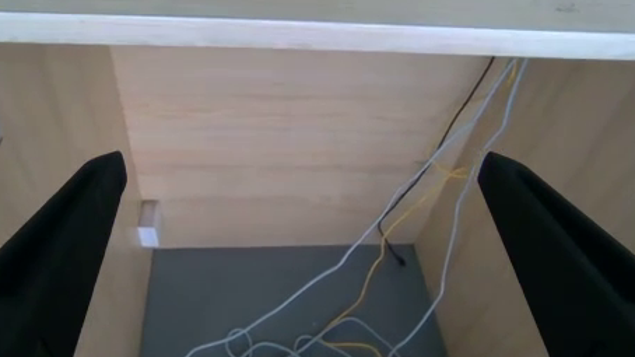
* **measured depth of the spot at pixel x=241, y=119:** 946 mm
* **the spot at pixel x=146, y=177 or the spot at pixel x=368, y=205 farther away:** the spot at pixel x=368, y=205
* **the spot at pixel x=374, y=252 distance from lens:** 1318 mm
* **range offset the spot at pixel x=160, y=171 behind the spot at pixel x=76, y=38:** 777 mm
* **the spot at pixel x=209, y=297 depth from viewpoint:** 1162 mm
* **point-to-point distance the spot at pixel x=241, y=119–the spot at pixel x=209, y=297:** 491 mm
* **Euclidean distance the spot at pixel x=76, y=38 to the spot at pixel x=368, y=205:** 1014 mm
